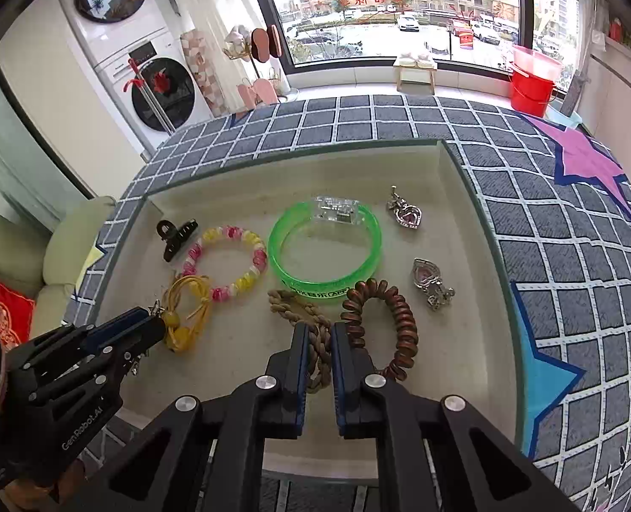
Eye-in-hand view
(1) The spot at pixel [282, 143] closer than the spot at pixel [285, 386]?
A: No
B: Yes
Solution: A
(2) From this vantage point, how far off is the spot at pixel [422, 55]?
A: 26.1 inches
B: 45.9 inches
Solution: B
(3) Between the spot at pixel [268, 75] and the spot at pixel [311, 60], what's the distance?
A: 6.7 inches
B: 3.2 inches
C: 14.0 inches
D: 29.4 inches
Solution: C
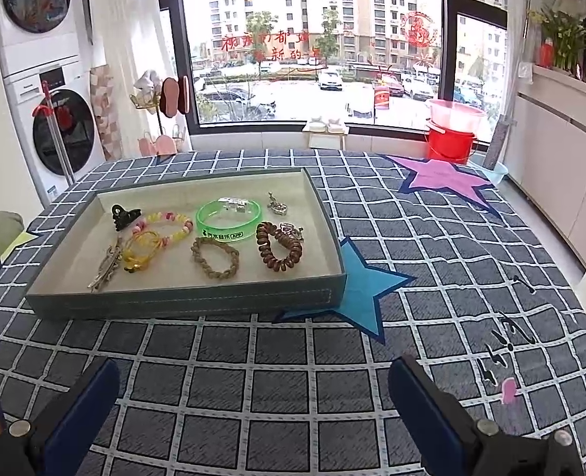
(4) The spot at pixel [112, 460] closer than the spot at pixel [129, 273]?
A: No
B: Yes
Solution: B
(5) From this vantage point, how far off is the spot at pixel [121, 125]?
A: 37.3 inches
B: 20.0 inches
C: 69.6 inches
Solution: C
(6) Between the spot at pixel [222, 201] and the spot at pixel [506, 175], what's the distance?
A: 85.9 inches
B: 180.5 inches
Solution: A
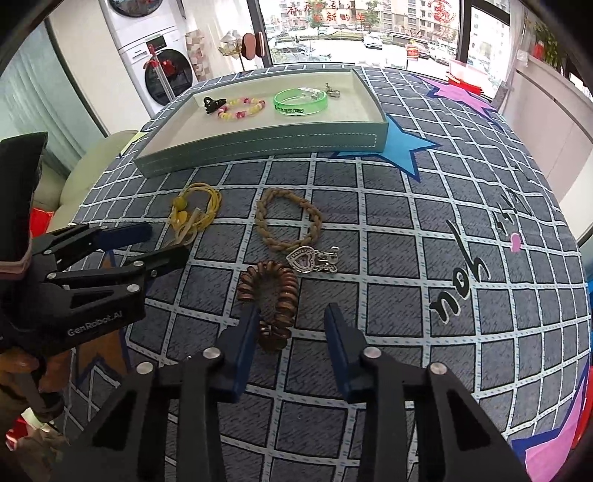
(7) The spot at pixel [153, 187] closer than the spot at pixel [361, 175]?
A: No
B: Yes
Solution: A
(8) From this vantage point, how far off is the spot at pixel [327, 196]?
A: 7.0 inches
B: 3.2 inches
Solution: A
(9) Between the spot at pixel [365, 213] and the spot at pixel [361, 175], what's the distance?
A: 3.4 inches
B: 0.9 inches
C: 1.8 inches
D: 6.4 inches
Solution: C
